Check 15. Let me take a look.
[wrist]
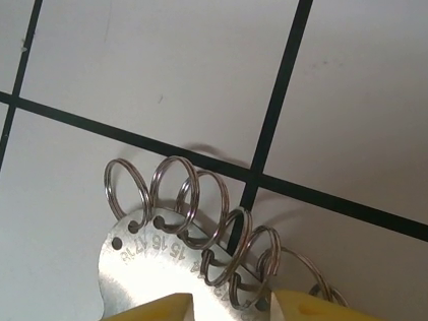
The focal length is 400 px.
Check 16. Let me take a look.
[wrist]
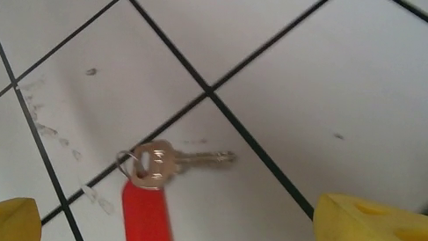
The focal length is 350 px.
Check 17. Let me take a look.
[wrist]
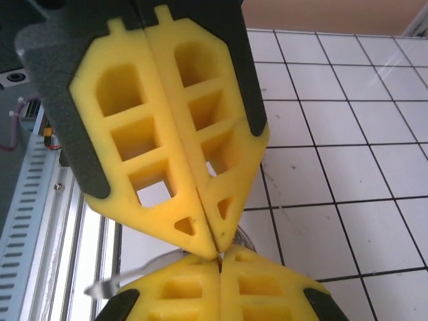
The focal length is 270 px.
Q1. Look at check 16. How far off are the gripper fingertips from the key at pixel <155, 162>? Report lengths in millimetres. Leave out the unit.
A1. 87

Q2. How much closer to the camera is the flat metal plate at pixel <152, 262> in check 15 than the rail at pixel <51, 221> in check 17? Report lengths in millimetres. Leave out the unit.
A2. 196

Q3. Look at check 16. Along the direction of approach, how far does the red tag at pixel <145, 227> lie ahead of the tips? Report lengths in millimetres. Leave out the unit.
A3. 51

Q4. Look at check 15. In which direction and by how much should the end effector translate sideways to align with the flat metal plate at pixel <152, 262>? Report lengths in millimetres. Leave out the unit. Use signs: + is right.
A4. -24

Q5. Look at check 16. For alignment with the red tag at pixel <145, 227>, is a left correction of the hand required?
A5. Yes.

